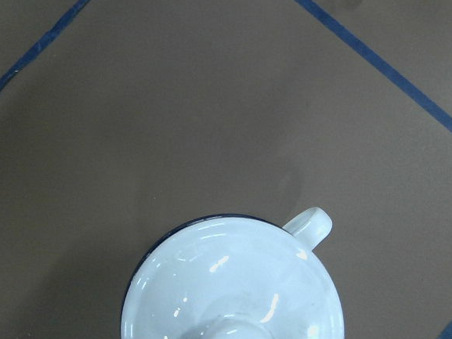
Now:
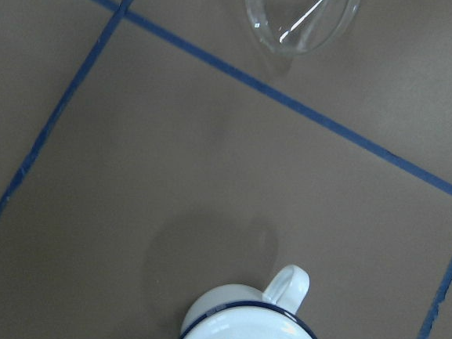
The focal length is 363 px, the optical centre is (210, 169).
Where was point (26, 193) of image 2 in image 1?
[36, 71]
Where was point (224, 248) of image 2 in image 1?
[237, 183]
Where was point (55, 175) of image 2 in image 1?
[72, 59]
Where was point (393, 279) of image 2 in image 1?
[424, 267]
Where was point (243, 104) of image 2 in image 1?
[297, 30]
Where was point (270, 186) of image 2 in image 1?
[306, 127]
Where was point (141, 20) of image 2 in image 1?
out of view
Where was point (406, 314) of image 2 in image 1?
[431, 311]
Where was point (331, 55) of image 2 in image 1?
out of view
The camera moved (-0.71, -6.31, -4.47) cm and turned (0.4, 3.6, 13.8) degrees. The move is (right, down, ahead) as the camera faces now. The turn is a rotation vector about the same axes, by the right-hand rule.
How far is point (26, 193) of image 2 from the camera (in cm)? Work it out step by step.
Match in image 1: (36, 71)
Lens distortion: small
Corrected for the turn = (36, 71) rotated by (-0.4, -3.6, -13.8) degrees = (-11, 119)
Disparity in y = 119 - 193 = -74 px
Pixels from centre = 119 - 169 = -50 px
Depth = (focal length · move down - pixels from centre · move ahead) / disparity = (363 · (-6.31) - (-50) · (-4.47)) / (-74) = (-2290.53 - 223.5) / (-74) = -2514.03 / (-74) = 34.0 cm
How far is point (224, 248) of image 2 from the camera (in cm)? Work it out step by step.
Match in image 1: (237, 183)
Lens distortion: small
Corrected for the turn = (237, 183) rotated by (-0.4, -3.6, -13.8) degrees = (217, 181)
Disparity in y = 181 - 248 = -67 px
Pixels from centre = 181 - 169 = 12 px
Depth = (focal length · move down - pixels from centre · move ahead) / disparity = (363 · (-6.31) - 12 · (-4.47)) / (-67) = (-2290.53 - (-53.64)) / (-67) = -2236.89 / (-67) = 33.4 cm
